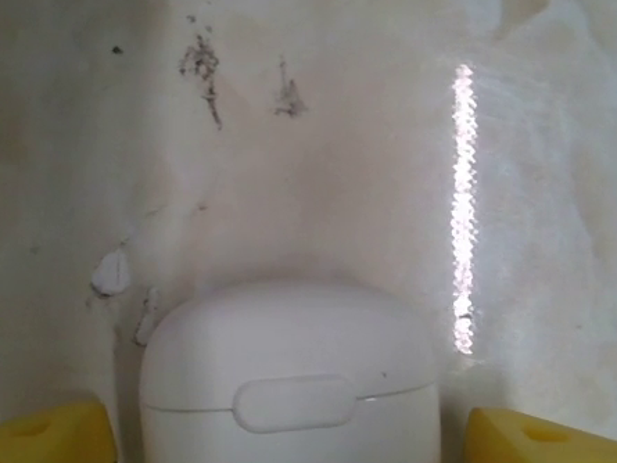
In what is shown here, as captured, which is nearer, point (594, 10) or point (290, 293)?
point (290, 293)

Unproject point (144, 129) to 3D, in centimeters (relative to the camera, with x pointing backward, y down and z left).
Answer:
(-9.4, -1.8, 2.9)

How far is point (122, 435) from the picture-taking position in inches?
3.66

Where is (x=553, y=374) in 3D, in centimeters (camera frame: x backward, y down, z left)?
(-10.1, 2.6, -4.5)

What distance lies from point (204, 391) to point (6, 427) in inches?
1.22

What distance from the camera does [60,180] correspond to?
9.3 cm

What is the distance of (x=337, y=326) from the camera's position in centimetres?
7.7

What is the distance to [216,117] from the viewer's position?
0.096m

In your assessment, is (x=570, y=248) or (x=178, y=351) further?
(x=570, y=248)

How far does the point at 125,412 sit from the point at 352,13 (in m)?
0.081

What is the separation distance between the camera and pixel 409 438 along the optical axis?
7.9 cm

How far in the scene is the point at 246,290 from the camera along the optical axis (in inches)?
3.31

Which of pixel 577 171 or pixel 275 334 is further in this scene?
pixel 577 171

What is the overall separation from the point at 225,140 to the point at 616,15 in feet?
0.251

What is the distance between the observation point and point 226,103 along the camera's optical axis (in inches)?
3.78

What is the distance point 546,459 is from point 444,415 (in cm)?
2.5

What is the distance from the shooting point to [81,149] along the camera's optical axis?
0.093 meters

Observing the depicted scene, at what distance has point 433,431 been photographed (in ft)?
0.272

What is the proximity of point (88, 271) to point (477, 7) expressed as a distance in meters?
0.085

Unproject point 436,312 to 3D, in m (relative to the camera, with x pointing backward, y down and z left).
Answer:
(-0.099, 0.015, -0.023)
